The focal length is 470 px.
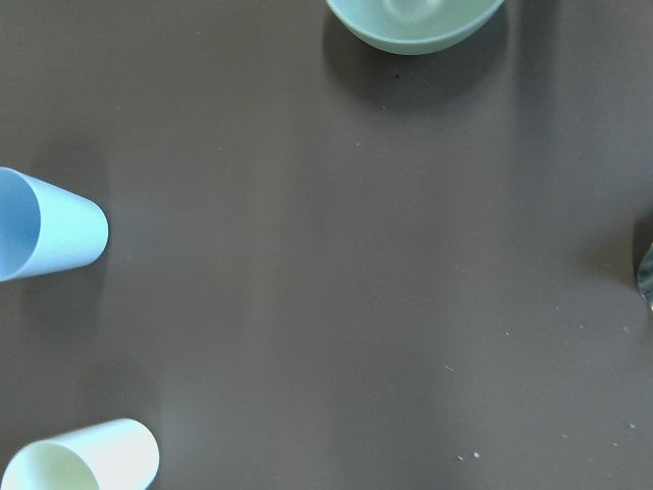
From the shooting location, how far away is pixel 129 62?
1.304 ft

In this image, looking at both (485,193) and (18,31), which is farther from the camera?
(18,31)

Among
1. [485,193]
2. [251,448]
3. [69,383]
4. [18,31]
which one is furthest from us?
[18,31]

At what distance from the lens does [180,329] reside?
1.225 feet

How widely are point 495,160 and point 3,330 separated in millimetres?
426

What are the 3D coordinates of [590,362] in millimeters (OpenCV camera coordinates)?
(176, 80, 315)

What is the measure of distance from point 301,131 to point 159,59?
0.457 feet

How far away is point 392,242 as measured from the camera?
0.346 meters

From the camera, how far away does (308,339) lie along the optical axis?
35.3 centimetres

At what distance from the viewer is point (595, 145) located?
1.060 feet

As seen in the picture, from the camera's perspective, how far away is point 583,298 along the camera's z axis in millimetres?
319

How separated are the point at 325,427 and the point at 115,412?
0.173 metres

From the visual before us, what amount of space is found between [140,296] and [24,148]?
172 mm

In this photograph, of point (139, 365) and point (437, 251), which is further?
point (139, 365)

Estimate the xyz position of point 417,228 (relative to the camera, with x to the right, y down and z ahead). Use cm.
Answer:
(6.5, -1.1, 34.3)

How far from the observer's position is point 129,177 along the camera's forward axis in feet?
1.282

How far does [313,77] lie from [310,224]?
0.114 metres

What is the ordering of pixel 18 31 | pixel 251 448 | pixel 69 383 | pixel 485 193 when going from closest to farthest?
pixel 485 193
pixel 251 448
pixel 69 383
pixel 18 31

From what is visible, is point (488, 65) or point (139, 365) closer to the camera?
point (488, 65)

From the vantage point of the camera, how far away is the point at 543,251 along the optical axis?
0.325 m

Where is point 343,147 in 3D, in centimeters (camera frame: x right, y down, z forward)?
(1.2, -7.3, 35.7)

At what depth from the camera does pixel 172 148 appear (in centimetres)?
38.4

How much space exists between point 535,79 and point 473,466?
0.274 m
